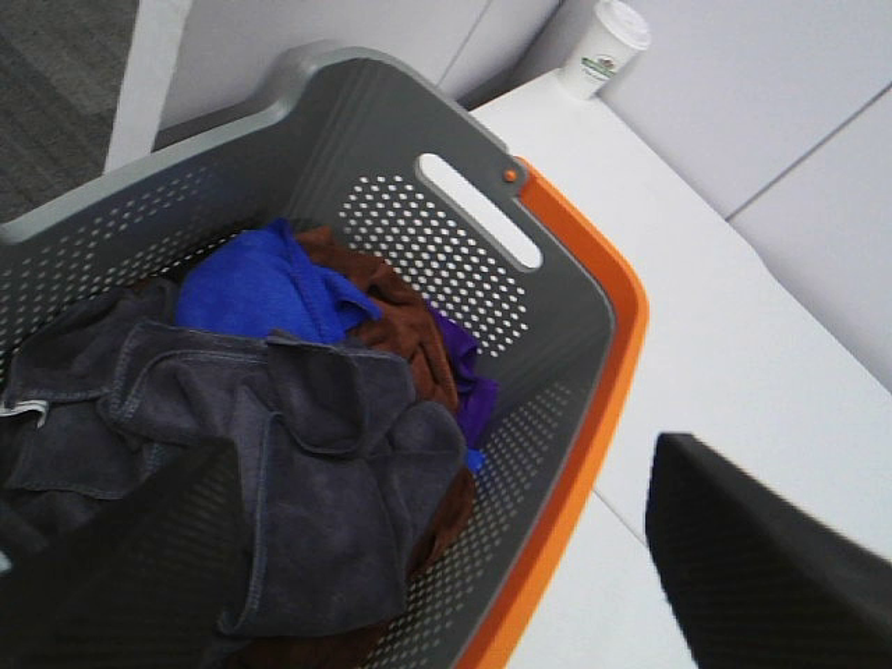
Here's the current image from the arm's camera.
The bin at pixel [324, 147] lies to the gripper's left.
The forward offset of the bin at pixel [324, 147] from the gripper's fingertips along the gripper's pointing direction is 406 millimeters.
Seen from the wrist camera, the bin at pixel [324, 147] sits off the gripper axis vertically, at 2 millimeters up.
